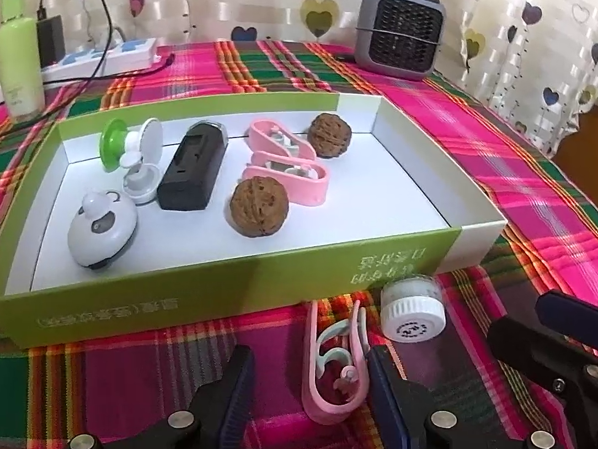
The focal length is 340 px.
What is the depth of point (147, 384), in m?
0.112
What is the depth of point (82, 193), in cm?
16.9
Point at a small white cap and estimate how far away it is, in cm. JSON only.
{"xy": [412, 320], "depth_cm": 12.6}
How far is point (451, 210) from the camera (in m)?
0.192
